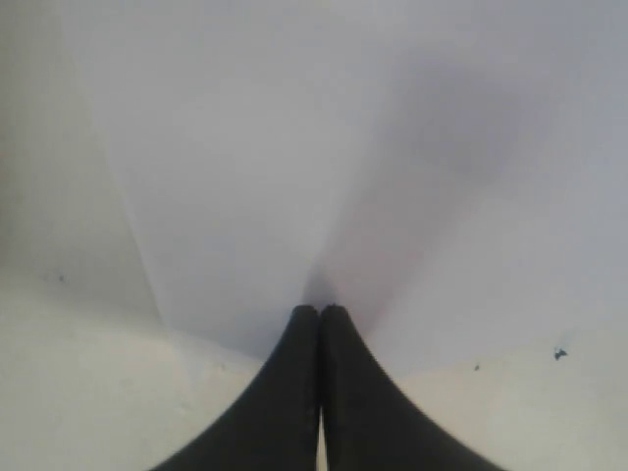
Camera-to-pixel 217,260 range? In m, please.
about 0.119 metres
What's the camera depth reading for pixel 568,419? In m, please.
about 0.133 metres
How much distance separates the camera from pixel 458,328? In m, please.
about 0.127 metres
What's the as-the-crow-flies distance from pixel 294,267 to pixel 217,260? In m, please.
about 0.019 metres
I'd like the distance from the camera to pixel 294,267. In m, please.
about 0.121 metres
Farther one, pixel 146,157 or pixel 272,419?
pixel 146,157
